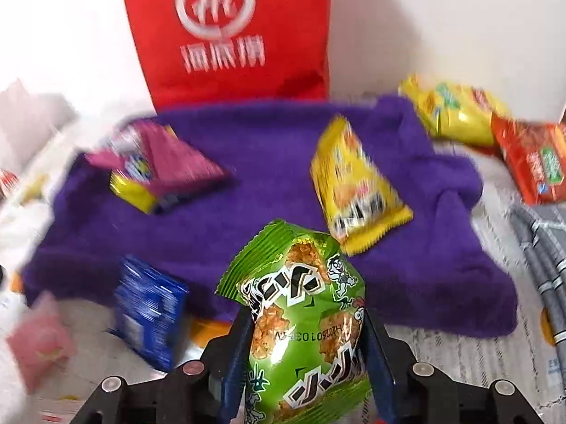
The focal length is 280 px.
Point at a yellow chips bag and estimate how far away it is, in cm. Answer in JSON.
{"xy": [360, 204], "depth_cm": 17.6}
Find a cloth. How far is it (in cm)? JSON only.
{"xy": [429, 274], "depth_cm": 14.2}
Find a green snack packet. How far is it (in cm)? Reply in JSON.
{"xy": [304, 293], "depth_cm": 9.6}
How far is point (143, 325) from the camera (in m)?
0.13
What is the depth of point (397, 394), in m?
0.07
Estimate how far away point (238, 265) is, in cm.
11.5
